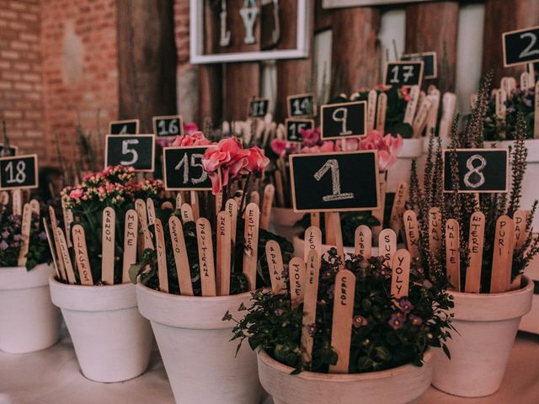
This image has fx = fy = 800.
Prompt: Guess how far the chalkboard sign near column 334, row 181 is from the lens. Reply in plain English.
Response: Maybe 0.79 m.

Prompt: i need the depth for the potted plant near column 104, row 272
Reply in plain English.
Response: 0.92 m.

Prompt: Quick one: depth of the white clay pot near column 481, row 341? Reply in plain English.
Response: Maybe 0.83 m.

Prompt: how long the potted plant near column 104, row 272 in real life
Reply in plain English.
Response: Probably 0.24 m.

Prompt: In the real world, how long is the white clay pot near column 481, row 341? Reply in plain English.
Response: 0.14 m end to end.

